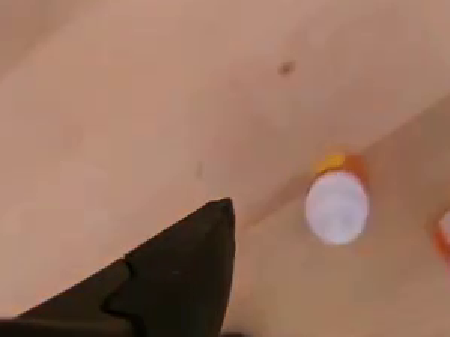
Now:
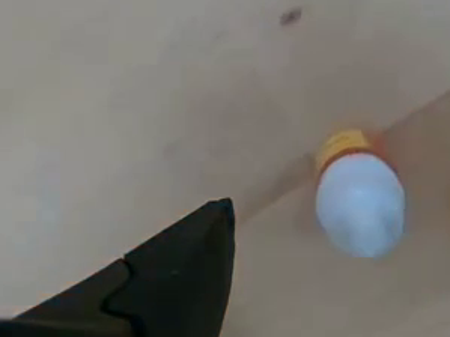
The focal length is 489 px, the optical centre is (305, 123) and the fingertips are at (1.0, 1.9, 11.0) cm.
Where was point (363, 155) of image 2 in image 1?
[340, 172]
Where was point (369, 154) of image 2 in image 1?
[345, 171]
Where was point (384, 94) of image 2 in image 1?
[359, 124]
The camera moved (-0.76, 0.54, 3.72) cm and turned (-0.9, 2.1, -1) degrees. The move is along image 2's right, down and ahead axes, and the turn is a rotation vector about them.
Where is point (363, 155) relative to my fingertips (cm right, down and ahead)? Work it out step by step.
In image 1: (340, 172)
Lens distortion: small
Without the rotation = (340, 172) rotated by (0.9, -2.1, 1) degrees = (321, 165)
Parallax in x = 321 - 363 = -42 px
Pixels from centre = 321 - 305 = 16 px
Depth = (focal length * move right - pixels from centre * move ahead) / parallax = (489 * (-0.76) - 16 * 3.72) / (-42) = (-371.64 - 59.52) / (-42) = -431.16 / (-42) = 10.3 cm
Right of the camera = (x - centre x) * depth / focal length = (363 - 305) * 10.3 / 489 = 1.2 cm
Down from the camera = (y - centre y) * depth / focal length = (155 - 123) * 10.3 / 489 = 0.7 cm
From the fingertips = (right, down, depth) - fingertips = (1.2, 0.7, 10.3) - (1.0, 1.9, 11.0) = (0.2, -1.2, -0.7) cm
If I closed now, would that point be between the fingertips? maybe
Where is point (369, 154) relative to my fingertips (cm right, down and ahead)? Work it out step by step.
In image 1: (345, 171)
Lens distortion: small
Without the rotation = (345, 171) rotated by (0.9, -2.1, 1) degrees = (326, 164)
Parallax in x = 326 - 369 = -43 px
Pixels from centre = 326 - 305 = 21 px
Depth = (focal length * move right - pixels from centre * move ahead) / parallax = (489 * (-0.76) - 21 * 3.72) / (-43) = (-371.64 - 78.12) / (-43) = -449.76 / (-43) = 10.5 cm
Right of the camera = (x - centre x) * depth / focal length = (369 - 305) * 10.5 / 489 = 1.4 cm
Down from the camera = (y - centre y) * depth / focal length = (154 - 123) * 10.5 / 489 = 0.7 cm
From the fingertips = (right, down, depth) - fingertips = (1.4, 0.7, 10.5) - (1.0, 1.9, 11.0) = (0.4, -1.2, -0.5) cm
If I closed now, would that point be between the fingertips? maybe
